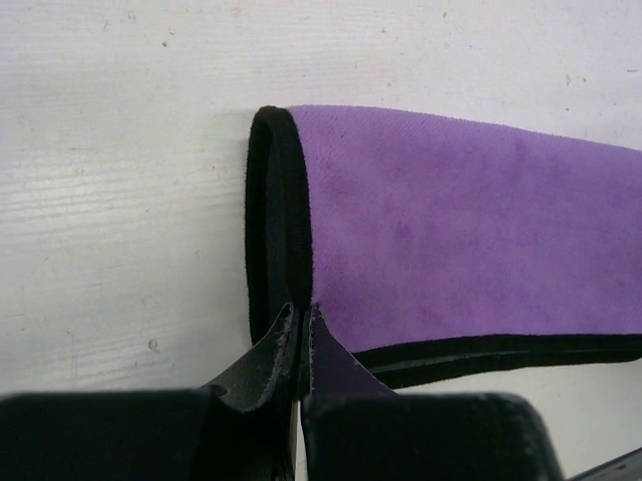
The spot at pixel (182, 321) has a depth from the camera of 186 millimetres.
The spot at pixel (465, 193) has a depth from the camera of 216 millimetres.
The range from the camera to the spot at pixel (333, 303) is 177 millimetres.
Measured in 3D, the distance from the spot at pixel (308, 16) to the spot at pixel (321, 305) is 153 millimetres.
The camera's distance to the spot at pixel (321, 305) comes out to 170 millimetres.
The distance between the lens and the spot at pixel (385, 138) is 188 millimetres.
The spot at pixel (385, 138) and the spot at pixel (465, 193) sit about 60 millimetres from each other.
